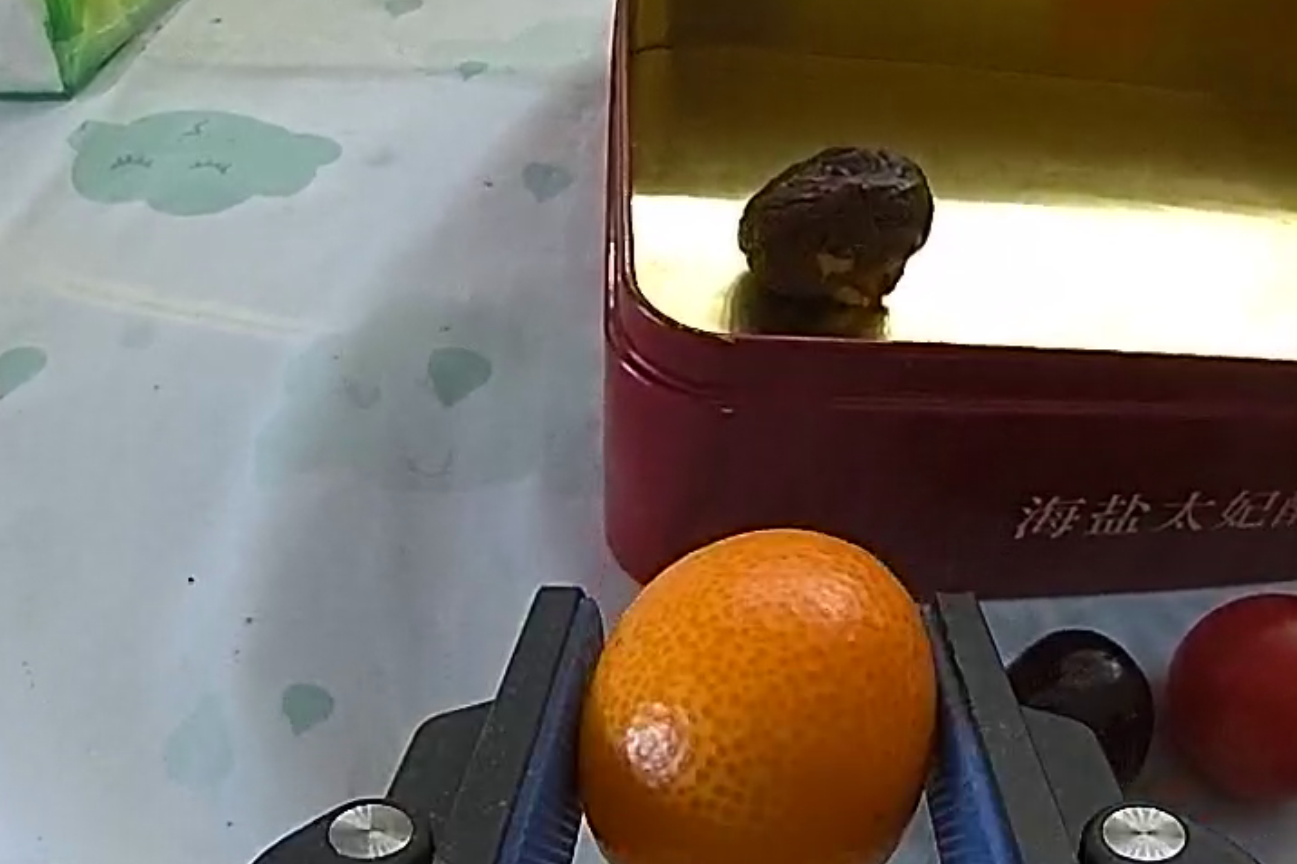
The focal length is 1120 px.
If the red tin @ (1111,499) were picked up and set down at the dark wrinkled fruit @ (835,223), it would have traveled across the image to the left.
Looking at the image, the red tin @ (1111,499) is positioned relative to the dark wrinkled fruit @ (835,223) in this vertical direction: down.
